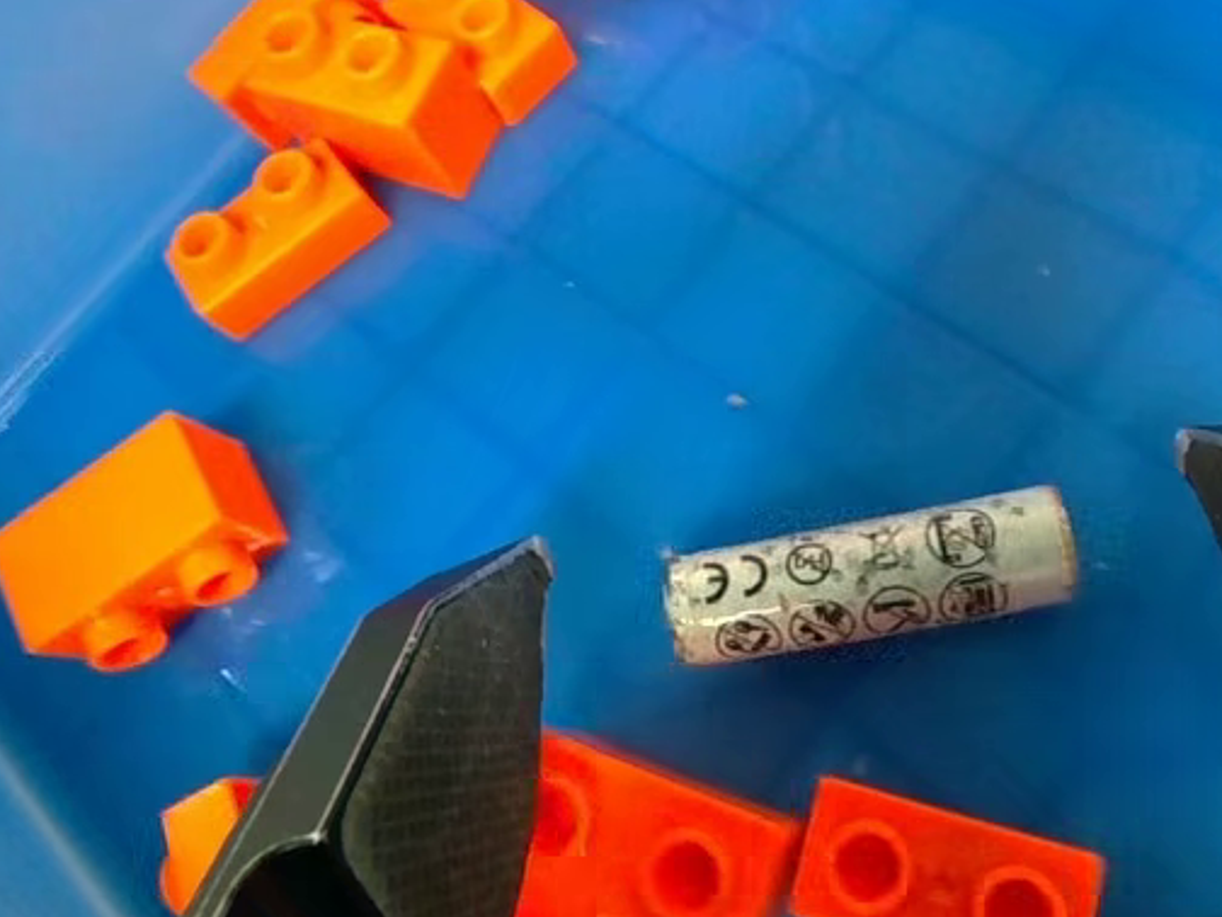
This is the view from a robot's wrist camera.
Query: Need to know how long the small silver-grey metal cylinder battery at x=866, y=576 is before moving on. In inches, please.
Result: 1.9 in.
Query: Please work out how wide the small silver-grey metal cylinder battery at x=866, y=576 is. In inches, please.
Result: 0.5 in.
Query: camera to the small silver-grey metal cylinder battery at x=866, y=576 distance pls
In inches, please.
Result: 4.4 in.
